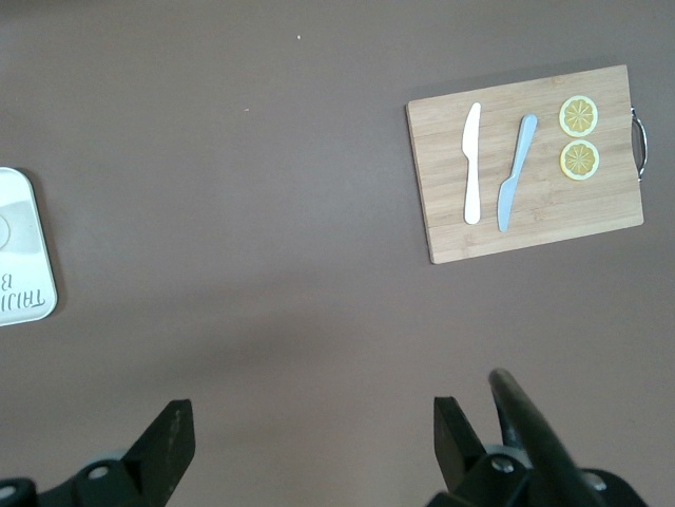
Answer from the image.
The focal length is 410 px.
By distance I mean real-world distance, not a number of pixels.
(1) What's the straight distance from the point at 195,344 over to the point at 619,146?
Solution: Estimated: 699 millimeters.
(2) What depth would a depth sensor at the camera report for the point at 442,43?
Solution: The point at 442,43 sits about 587 millimeters away.
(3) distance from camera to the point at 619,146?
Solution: The point at 619,146 sits about 603 millimeters away.
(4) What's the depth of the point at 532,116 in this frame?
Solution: Approximately 588 millimeters.
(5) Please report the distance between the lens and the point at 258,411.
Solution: The depth is 622 millimeters.
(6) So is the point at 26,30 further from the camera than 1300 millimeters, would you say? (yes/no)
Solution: no
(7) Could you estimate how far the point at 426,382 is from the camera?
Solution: Looks like 631 millimeters.
